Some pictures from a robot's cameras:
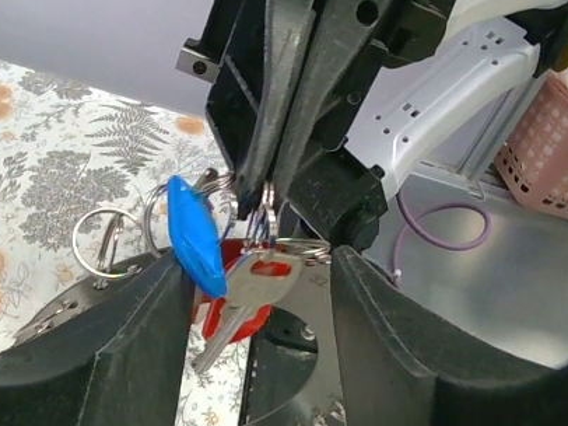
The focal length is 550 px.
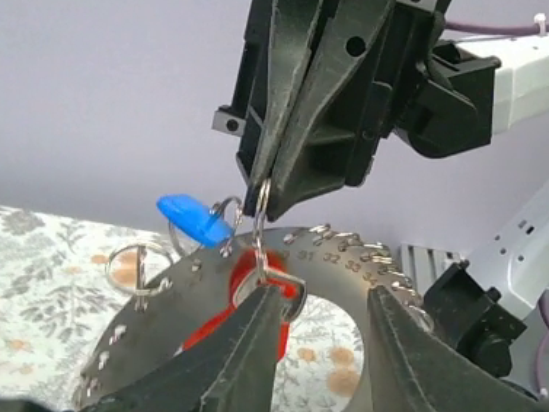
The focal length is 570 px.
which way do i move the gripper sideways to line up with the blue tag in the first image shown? Left.
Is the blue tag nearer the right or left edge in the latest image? Left.
